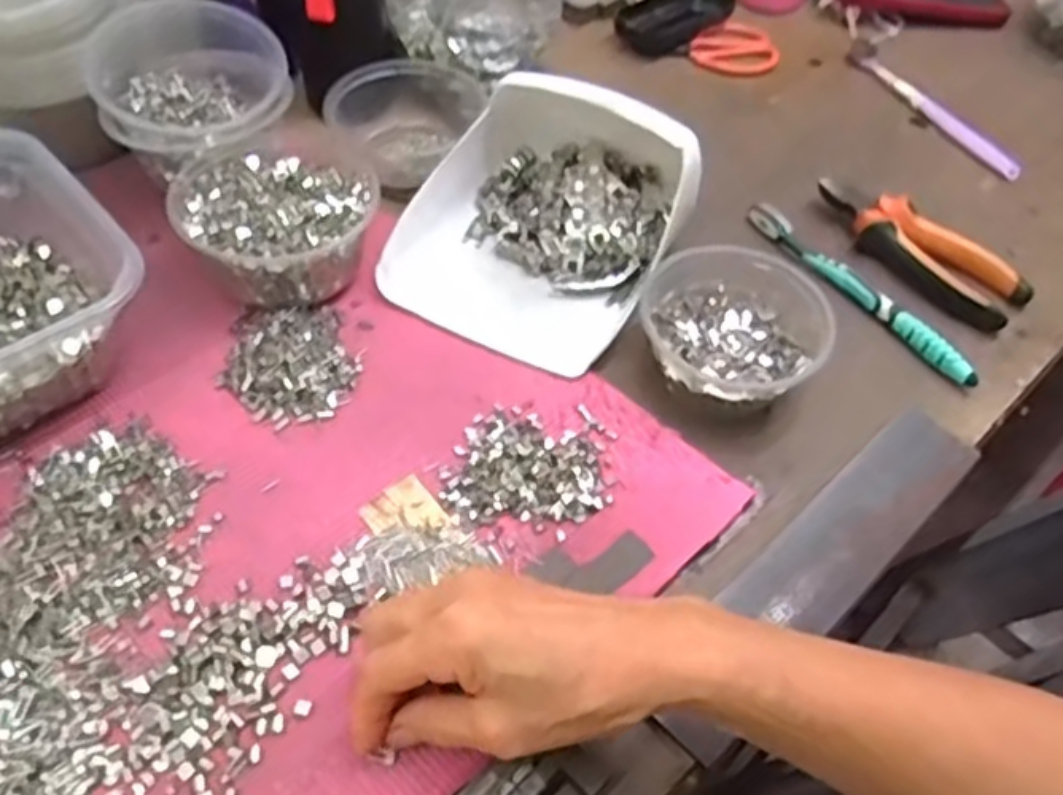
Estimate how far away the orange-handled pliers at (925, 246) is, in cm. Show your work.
Opposite edges: (817, 186), (1008, 318)
Physical size parallel to the image plane ≈ 15.5 cm
Apparent size = √((1008 - 817)² + (318 - 186)²) = 232 px
Focal length ≈ 920 px
Distance = focal length × physical size / apparent size = 920 × 15.5 / 232 = 61.5 cm
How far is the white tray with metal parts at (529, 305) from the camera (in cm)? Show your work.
Opposite edges: (616, 91), (468, 340)
Physical size parallel to the image plane ≈ 17.7 cm
Apparent size = √((616 - 468)² + (340 - 91)²) = 290 px
Distance = focal length × physical size / apparent size = 920 × 17.7 / 290 = 56.2 cm
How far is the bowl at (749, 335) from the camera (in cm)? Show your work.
Opposite edges: (641, 324), (836, 324)
Physical size parallel to the image plane ≈ 11.2 cm
Apparent size = 836 - 641 = 195 px
Distance = focal length × physical size / apparent size = 920 × 11.2 / 195 = 52.8 cm
